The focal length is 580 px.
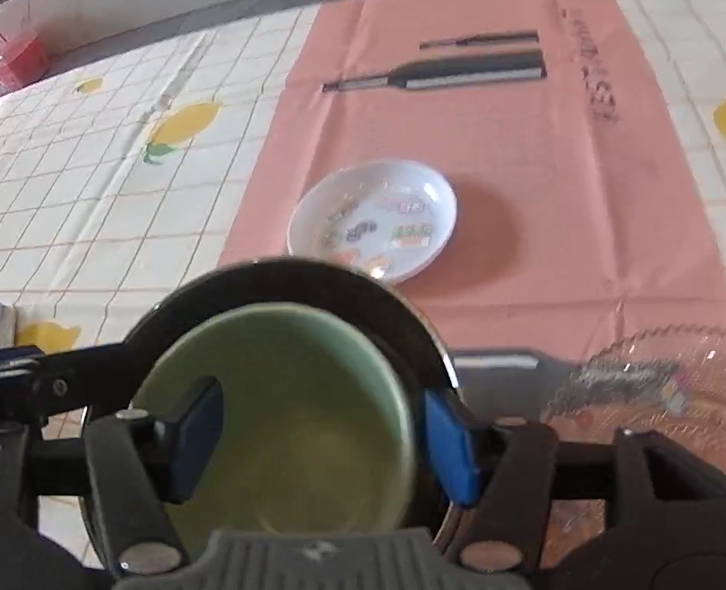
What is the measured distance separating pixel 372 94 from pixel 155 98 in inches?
9.09

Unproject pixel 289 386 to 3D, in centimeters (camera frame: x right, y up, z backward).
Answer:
(-1.9, -2.4, -14.8)

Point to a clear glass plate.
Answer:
(697, 412)

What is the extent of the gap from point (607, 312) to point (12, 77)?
2.113 meters

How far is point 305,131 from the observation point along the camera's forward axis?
0.419 m

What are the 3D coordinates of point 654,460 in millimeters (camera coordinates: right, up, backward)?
(48, -27, -83)

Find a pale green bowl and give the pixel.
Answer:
[301,412]

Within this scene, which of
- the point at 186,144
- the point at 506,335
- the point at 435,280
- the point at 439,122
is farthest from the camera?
the point at 186,144

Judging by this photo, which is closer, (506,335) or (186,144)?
(506,335)

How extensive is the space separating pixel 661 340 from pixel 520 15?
0.337 meters

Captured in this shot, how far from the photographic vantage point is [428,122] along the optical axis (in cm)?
38.9

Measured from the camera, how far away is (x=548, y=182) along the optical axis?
0.329m

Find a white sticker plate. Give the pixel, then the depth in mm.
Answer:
(370, 220), 341 mm

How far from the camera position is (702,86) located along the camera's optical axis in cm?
34.7

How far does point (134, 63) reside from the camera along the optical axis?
1.962 ft

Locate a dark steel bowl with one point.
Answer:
(284,277)

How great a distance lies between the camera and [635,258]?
0.282m

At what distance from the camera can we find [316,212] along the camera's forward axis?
0.349 meters

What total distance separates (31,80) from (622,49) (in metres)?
2.036

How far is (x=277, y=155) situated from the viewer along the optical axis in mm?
409

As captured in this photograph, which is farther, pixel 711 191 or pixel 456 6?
pixel 456 6
